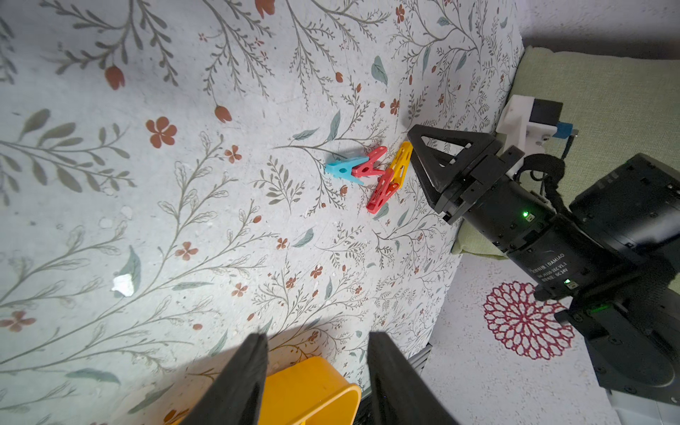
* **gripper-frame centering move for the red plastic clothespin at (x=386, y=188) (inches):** right by 3.1; down by 0.9
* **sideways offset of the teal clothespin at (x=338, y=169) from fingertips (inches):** right by 0.6
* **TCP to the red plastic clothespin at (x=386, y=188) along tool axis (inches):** 8.5
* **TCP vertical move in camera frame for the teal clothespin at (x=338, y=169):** up
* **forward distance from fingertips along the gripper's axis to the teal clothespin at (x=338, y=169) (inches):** 6.4
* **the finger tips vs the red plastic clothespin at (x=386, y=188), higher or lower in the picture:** lower
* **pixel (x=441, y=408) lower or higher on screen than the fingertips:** lower
